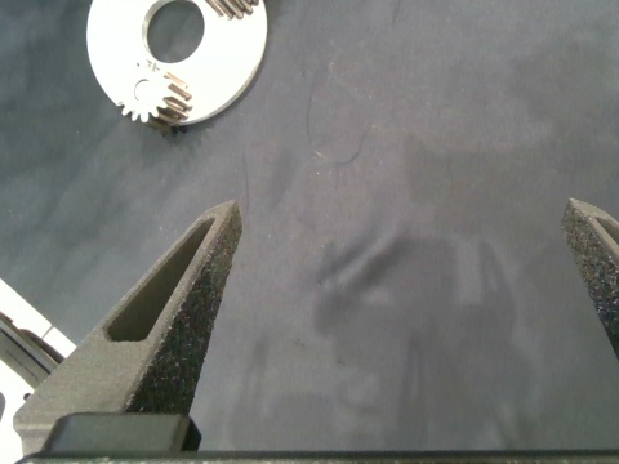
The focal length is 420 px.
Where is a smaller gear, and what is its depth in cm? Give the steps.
Pixel: (155, 105)
Opposite edges: (128, 84), (187, 113)
Apparent size = sqrt((187 - 128)^2 + (113 - 84)^2) = 66 px
Physical size: about 4.6 cm
Distance = focal length * physical size / apparent size = 420 * 4.6 / 66 = 29.3 cm
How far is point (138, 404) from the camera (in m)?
0.069
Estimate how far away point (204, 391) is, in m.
0.302
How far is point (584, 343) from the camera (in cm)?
26.7
